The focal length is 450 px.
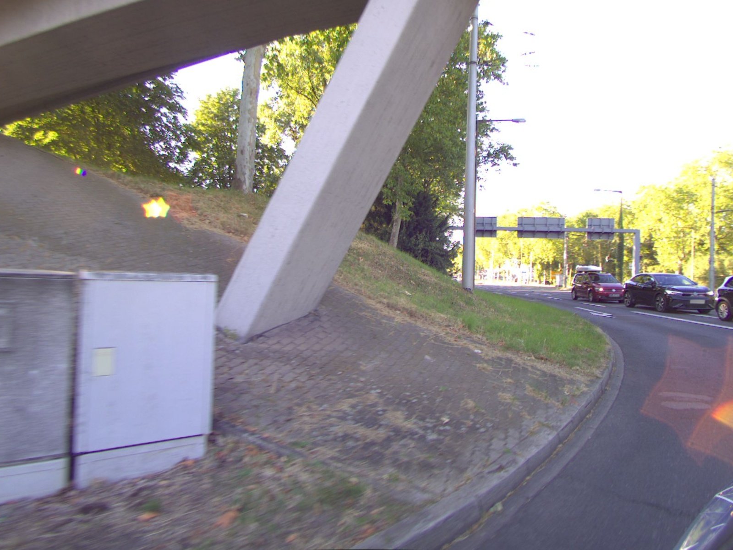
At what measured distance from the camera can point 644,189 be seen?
79912 mm

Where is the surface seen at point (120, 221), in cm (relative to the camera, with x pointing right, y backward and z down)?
(-387, -713, -81)

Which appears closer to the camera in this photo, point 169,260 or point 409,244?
point 169,260

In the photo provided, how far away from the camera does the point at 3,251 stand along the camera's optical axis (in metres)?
5.37

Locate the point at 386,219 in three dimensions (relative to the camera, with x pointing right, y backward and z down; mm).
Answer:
(1350, -30062, -3514)

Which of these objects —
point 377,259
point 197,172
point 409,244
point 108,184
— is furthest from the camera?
point 197,172

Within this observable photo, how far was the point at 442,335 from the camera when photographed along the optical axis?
21.1ft

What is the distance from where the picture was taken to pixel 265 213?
192 inches

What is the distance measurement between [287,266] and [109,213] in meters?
4.21

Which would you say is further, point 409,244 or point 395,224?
point 409,244

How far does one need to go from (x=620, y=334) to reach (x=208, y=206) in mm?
9879

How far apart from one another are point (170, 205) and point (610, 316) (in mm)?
13802

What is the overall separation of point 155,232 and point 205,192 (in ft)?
11.0

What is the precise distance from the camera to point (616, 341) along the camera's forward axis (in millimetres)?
9843

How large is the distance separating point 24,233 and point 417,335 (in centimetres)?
526

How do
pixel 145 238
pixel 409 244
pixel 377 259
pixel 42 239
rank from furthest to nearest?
pixel 409 244 → pixel 377 259 → pixel 145 238 → pixel 42 239

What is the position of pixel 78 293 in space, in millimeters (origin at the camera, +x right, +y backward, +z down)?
(-1792, -2823, 112)

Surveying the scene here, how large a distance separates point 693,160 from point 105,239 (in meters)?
87.0

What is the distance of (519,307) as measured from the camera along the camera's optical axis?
14.4 m

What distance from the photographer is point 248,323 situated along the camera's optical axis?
499 centimetres

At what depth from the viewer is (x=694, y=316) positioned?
15.4 metres

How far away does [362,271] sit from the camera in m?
9.06

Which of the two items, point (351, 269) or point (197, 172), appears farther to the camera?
point (197, 172)
